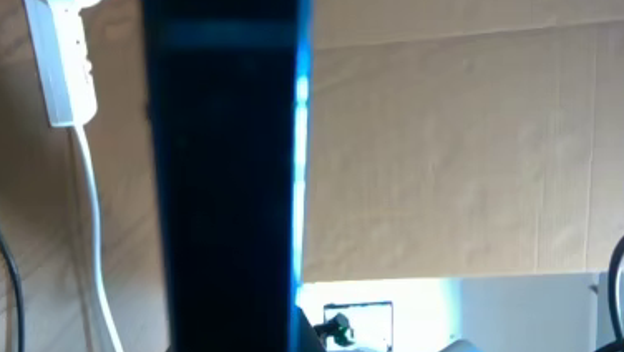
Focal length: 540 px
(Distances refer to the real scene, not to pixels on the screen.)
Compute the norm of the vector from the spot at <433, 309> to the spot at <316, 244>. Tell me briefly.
Somewhere around 261.9cm.
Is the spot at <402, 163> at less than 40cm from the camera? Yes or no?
no
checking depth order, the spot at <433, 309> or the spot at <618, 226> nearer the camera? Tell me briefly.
The spot at <618, 226>.
